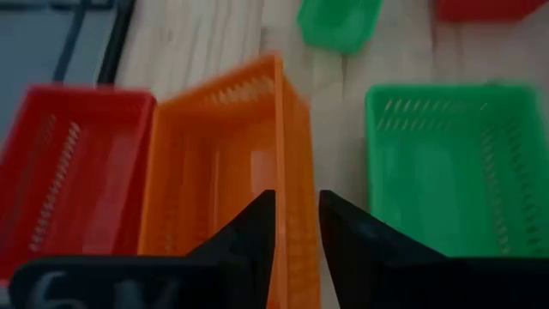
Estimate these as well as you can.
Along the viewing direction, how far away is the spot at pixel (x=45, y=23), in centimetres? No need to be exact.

The camera is 171 centimetres from the spot at pixel (x=45, y=23).

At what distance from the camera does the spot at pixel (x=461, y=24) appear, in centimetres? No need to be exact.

45 centimetres.

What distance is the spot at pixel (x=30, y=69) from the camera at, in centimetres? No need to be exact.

Around 162 centimetres.

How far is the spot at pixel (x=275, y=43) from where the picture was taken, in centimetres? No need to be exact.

Close to 46 centimetres.

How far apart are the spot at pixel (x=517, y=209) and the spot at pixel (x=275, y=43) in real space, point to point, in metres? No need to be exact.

Around 0.39 metres.

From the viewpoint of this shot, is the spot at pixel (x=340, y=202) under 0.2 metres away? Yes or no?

yes

